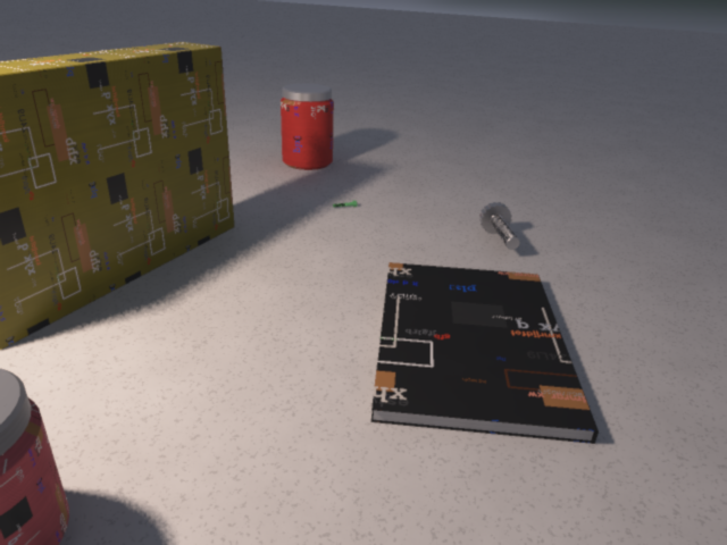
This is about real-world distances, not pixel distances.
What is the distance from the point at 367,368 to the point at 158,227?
0.897ft

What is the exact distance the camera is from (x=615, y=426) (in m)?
0.405

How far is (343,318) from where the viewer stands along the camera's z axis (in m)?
0.516

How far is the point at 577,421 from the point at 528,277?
8.30 inches

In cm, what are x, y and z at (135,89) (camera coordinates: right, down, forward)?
(-20.5, -16.5, 50.6)

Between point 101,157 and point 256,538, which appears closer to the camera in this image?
point 256,538

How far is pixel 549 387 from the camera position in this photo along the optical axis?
1.382ft

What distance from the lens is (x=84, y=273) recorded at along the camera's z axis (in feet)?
1.664

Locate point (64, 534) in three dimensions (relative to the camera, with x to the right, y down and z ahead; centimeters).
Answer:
(-16.2, 14.2, 30.5)

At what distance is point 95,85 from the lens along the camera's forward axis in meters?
0.470

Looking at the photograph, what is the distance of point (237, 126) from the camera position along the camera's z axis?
1117mm

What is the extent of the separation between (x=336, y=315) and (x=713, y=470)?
311 millimetres

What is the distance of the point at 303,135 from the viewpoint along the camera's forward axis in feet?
2.824

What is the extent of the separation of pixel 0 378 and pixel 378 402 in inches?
9.02

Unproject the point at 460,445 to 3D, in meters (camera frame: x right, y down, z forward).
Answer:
(0.066, 0.118, 0.382)

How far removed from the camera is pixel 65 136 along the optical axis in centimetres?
45.7

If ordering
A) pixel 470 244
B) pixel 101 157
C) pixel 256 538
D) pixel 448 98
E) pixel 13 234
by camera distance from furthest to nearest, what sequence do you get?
pixel 448 98, pixel 470 244, pixel 101 157, pixel 13 234, pixel 256 538

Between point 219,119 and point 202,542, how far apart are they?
1.454 feet

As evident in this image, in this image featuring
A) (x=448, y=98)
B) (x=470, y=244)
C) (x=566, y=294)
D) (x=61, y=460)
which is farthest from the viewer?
(x=448, y=98)

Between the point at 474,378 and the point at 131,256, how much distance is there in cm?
34.9

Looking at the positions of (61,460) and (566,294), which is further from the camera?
(566,294)

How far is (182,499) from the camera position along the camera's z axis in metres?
0.335

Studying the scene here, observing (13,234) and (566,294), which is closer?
(13,234)
